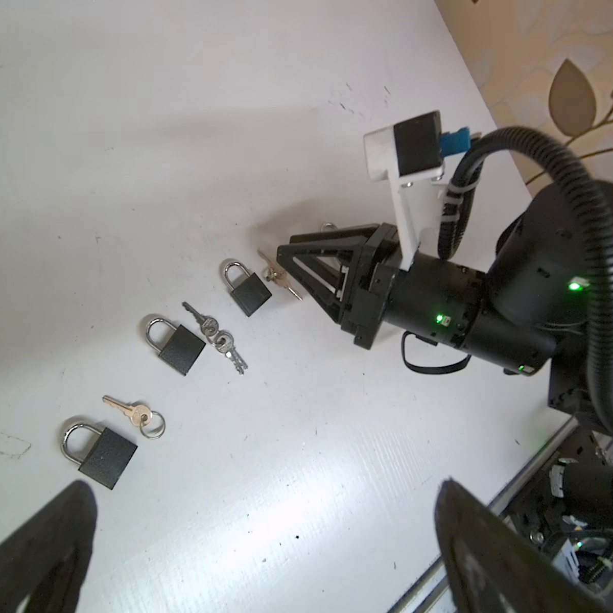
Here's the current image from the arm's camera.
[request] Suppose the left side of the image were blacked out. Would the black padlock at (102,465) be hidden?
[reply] Yes.
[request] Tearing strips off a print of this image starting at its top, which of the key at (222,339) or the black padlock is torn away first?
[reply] The key.
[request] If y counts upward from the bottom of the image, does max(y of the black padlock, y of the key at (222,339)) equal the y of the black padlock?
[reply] No.
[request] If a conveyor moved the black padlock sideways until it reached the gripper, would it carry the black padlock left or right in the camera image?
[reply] Right.
